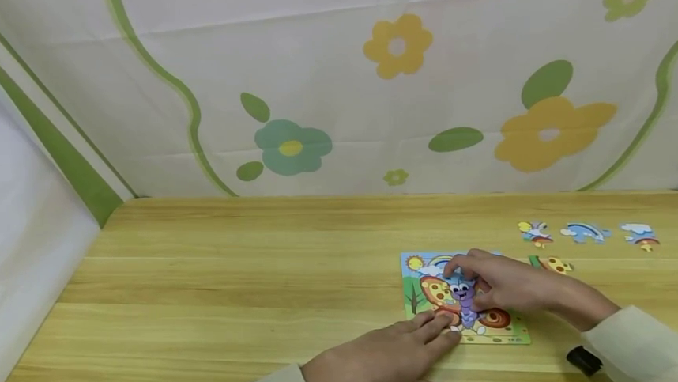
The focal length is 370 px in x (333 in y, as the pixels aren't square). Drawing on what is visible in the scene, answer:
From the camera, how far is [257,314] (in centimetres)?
49.9

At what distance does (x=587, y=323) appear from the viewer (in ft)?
1.22

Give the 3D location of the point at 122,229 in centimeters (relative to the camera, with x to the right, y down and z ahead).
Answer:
(-38.1, 7.5, 63.0)

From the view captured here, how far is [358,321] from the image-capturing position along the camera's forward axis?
48.8 centimetres

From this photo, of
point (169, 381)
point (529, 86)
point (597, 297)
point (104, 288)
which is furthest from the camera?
point (104, 288)

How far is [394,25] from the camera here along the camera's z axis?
0.43 metres

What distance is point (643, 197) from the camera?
2.020 feet

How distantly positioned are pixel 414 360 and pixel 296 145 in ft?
1.24

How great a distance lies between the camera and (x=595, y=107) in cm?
51.3

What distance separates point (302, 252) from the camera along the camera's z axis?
1.885 feet

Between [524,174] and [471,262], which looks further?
[524,174]

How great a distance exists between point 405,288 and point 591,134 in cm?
36.4

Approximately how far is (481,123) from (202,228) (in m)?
0.48

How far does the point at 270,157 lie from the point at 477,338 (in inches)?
16.49

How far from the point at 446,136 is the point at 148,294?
1.699 feet

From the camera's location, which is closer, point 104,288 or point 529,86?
point 529,86

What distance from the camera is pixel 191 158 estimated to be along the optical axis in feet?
2.02

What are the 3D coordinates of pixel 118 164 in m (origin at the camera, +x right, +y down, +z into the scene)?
(-0.389, -0.051, 0.639)

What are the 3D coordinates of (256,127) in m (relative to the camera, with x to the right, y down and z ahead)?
(-0.124, -0.105, 0.554)

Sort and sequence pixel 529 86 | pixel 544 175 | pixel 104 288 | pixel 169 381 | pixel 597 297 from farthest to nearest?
pixel 544 175
pixel 104 288
pixel 529 86
pixel 169 381
pixel 597 297

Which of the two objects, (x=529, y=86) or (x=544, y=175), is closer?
(x=529, y=86)

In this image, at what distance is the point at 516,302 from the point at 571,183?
324mm

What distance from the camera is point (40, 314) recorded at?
50.5cm
